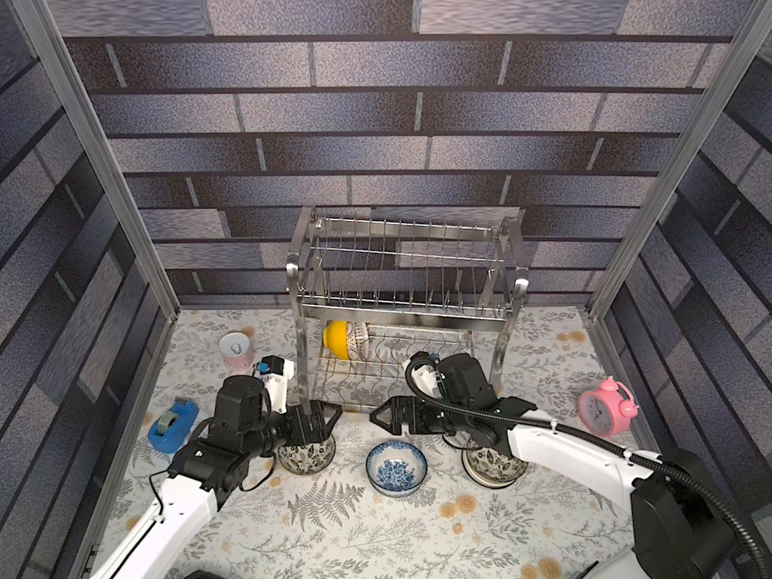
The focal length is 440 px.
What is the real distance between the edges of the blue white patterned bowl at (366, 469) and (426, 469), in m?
0.120
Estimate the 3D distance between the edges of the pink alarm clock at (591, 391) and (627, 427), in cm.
9.8
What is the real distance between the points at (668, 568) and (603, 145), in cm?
83.3
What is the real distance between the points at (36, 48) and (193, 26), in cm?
26.6
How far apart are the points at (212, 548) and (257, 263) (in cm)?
68.1
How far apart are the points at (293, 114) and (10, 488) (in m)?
0.823
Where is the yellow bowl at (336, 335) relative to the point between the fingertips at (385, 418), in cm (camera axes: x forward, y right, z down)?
17.7, -10.6, -16.4
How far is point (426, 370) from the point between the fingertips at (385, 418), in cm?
12.9
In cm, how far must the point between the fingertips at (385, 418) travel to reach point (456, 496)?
22.9
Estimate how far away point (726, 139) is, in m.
0.832
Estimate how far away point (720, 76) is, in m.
0.806
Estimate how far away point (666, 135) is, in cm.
91.0
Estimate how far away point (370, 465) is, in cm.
88.4
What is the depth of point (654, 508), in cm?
43.7
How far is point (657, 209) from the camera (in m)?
1.006
